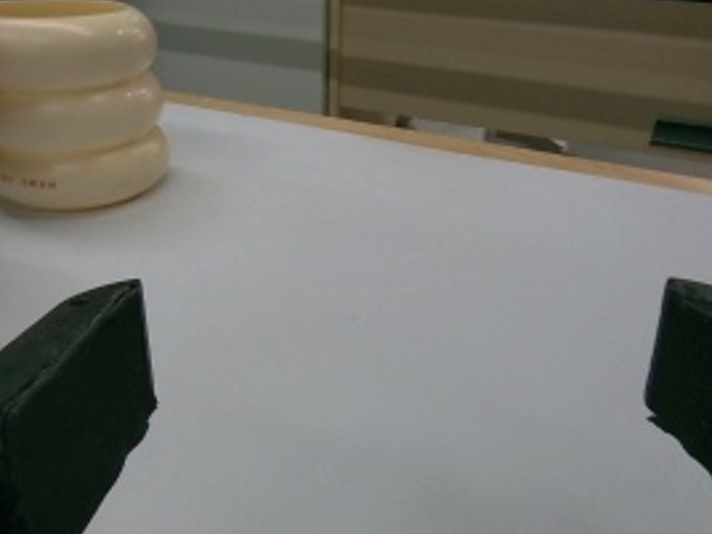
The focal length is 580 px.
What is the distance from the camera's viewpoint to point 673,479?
0.178 meters

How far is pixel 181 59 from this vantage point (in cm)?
161.1

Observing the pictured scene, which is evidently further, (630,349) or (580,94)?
(580,94)

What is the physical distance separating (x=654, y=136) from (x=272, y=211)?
4.131ft

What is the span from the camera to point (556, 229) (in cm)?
32.1

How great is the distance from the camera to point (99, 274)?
0.263m

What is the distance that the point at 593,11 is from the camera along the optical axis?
1.234 metres

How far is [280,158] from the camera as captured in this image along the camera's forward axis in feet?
1.313

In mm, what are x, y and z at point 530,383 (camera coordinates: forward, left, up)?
(213, -64, -43)

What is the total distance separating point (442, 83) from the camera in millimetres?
1436

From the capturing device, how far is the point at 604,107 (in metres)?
1.327

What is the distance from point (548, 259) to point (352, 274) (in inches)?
4.01

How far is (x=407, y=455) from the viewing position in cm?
18.1

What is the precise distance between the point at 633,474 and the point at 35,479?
17.3cm

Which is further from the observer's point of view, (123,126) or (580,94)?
(580,94)

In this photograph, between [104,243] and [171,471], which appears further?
[104,243]

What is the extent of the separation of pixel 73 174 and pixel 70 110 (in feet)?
0.109

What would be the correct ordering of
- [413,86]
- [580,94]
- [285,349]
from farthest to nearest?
[413,86], [580,94], [285,349]

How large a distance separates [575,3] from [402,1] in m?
0.388

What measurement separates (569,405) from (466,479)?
0.175ft

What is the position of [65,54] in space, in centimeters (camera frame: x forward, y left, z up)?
(27.1, 13.8, 10.1)

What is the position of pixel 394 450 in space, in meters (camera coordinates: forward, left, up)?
(0.183, -0.012, -0.058)

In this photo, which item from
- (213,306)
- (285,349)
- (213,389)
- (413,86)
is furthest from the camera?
(413,86)
